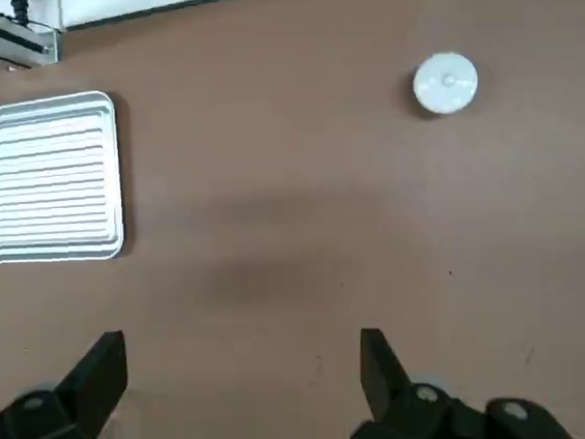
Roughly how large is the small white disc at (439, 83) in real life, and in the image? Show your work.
Actual size ≈ 5.2 cm
Opposite edges: (413, 83), (477, 83)
Apparent size = 477 - 413 = 64 px
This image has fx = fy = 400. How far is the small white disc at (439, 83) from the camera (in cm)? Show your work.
Depth = focal length * actual size / apparent size = 400 * 5.2 / 64 = 32.5 cm
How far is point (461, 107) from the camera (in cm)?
34.3
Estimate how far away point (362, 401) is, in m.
0.402
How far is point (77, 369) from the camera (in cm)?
11.3
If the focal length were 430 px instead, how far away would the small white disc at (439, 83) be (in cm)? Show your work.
Depth = focal length * actual size / apparent size = 430 * 5.2 / 64 = 34.9 cm
